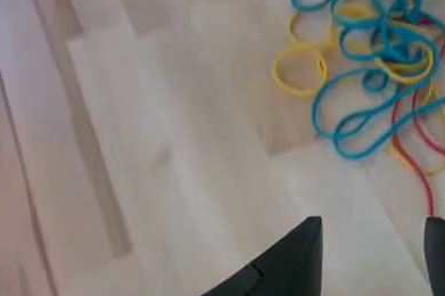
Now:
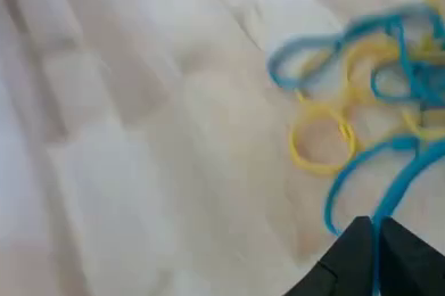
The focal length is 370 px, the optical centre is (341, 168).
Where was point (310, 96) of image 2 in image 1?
[297, 36]
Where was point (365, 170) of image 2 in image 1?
[329, 97]
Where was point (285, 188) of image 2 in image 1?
[267, 102]
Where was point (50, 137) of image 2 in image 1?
[69, 33]
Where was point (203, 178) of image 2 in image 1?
[202, 85]
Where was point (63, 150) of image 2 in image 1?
[80, 45]
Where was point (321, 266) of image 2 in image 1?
on the gripper
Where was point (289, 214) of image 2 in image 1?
[268, 121]
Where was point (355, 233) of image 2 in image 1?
on the gripper
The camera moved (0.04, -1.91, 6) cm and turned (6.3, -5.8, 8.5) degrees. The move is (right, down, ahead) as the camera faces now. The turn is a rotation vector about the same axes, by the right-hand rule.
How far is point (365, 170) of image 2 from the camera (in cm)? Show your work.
Same point in image 1: (329, 97)
Lens distortion: small
Corrected for the turn = (329, 97) rotated by (-6.3, 5.8, -8.5) degrees = (359, 138)
Disparity in y = 138 − 170 = -32 px
Pixels from centre = 138 − 168 = -30 px
Depth = (focal length × move down − pixels from centre × move ahead) / disparity = (370 × (-1.91) − (-30) × 6) / (-32) = (-706.7 − (-180)) / (-32) = -526.7 / (-32) = 16.5 cm
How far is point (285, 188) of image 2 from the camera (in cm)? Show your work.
Same point in image 1: (267, 102)
Lens distortion: small
Corrected for the turn = (267, 102) rotated by (-6.3, 5.8, -8.5) degrees = (300, 152)
Disparity in y = 152 − 188 = -36 px
Pixels from centre = 152 − 168 = -16 px
Depth = (focal length × move down − pixels from centre × move ahead) / disparity = (370 × (-1.91) − (-16) × 6) / (-36) = (-706.7 − (-96)) / (-36) = -610.7 / (-36) = 17.0 cm
